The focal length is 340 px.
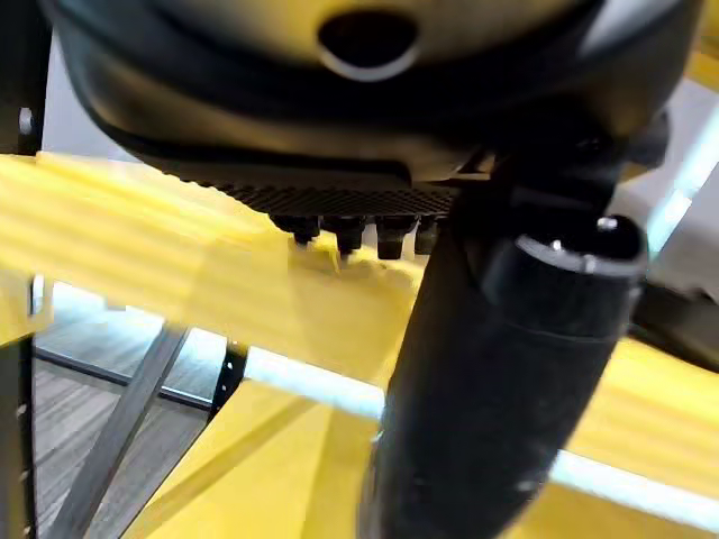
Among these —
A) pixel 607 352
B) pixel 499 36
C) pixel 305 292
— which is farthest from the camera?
pixel 305 292

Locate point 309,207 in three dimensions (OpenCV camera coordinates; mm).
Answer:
(-16, -19, 85)

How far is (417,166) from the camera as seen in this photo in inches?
2.33

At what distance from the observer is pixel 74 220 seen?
13.6cm

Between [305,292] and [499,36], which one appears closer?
[499,36]

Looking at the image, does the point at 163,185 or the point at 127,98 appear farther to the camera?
the point at 163,185

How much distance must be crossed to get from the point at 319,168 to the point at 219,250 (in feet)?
0.26

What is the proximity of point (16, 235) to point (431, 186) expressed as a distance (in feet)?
0.57

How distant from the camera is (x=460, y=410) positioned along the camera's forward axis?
75 mm

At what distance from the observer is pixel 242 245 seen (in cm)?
12.3

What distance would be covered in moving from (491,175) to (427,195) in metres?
0.01

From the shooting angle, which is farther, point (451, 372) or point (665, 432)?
point (665, 432)

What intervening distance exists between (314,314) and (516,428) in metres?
0.07

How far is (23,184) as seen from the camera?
0.443 feet

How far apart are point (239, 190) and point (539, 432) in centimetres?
8.3

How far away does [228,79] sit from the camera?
0.05 m

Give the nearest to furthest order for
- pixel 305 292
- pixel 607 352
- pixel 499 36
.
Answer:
1. pixel 499 36
2. pixel 607 352
3. pixel 305 292

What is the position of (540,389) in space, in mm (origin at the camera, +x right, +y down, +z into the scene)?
(33, 21, 67)

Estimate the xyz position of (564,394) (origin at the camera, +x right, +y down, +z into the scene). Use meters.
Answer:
(0.038, 0.022, 0.068)

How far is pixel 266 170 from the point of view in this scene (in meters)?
0.06

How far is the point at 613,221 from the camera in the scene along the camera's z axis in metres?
0.06

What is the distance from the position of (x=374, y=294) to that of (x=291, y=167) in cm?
6.3

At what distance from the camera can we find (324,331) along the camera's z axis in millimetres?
119
